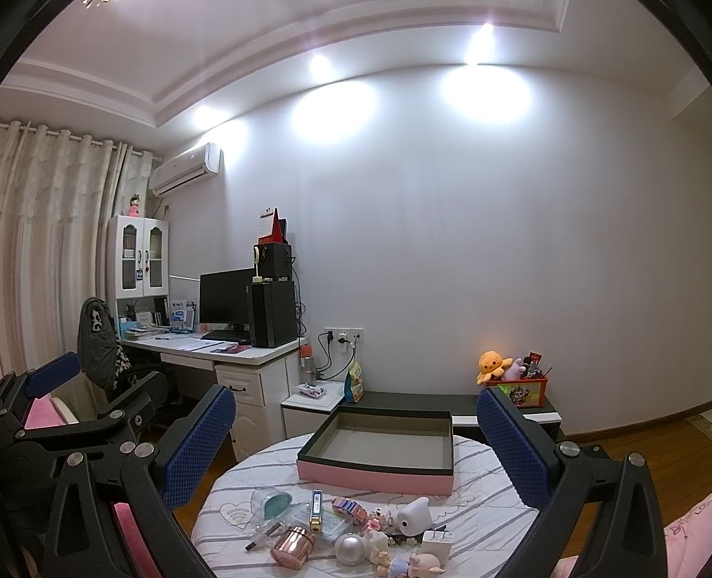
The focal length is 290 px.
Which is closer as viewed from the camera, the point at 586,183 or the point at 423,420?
the point at 423,420

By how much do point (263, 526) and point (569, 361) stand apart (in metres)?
1.716

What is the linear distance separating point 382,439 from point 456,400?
1017 millimetres

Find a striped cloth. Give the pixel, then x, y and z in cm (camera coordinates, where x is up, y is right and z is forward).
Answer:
[482,506], at (-33.7, 20.1, 32.6)

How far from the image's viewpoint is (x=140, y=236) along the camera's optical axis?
193.7 centimetres

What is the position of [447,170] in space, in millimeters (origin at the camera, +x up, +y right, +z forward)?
(690, 525, 1523)

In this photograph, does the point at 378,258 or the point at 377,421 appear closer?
the point at 377,421

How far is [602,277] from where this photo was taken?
1.246 metres

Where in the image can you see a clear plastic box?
[271,501]

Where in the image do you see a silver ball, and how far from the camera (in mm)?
(351,548), 248 mm

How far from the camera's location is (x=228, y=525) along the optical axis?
0.964 ft

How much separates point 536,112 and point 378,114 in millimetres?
1053

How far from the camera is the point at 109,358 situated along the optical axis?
1.221 meters

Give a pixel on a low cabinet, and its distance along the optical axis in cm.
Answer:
[454,401], 143.8 cm

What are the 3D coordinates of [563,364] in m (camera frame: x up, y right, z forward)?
(-0.414, 1.207, 1.326)

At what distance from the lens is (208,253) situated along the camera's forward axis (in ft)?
6.764

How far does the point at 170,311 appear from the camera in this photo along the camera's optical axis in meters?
2.213

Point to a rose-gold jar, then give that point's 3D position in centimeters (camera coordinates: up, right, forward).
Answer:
[293,546], at (-32.0, -7.9, 24.8)

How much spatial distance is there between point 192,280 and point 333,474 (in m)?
2.198

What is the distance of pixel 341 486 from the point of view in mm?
422

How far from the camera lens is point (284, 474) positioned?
454 millimetres

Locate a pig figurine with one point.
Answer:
(407, 567)

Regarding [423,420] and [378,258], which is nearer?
[423,420]
